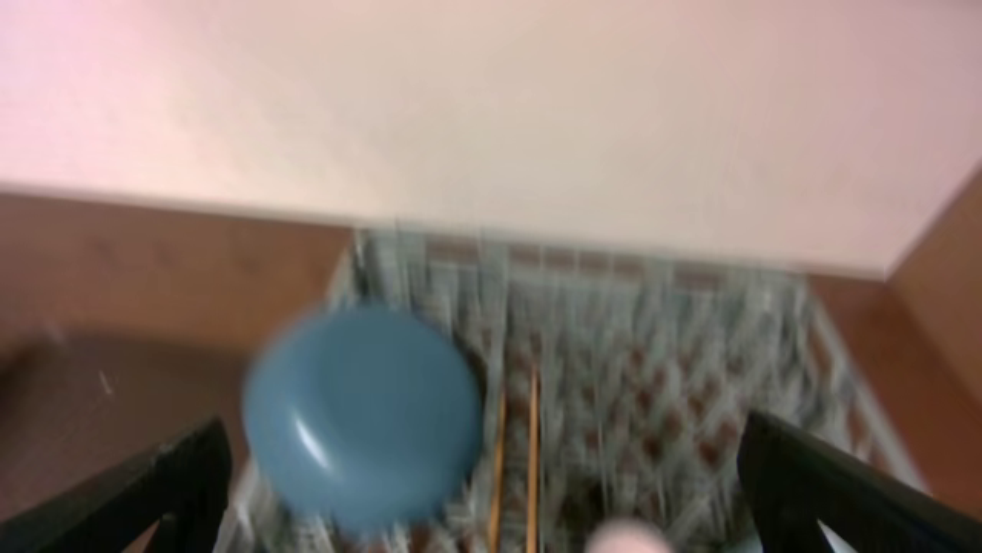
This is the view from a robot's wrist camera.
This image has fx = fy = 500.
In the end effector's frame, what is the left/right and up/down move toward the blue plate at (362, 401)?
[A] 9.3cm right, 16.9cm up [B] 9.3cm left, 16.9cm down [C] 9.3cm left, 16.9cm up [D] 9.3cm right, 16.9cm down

B

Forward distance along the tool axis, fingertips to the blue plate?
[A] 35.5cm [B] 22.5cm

B

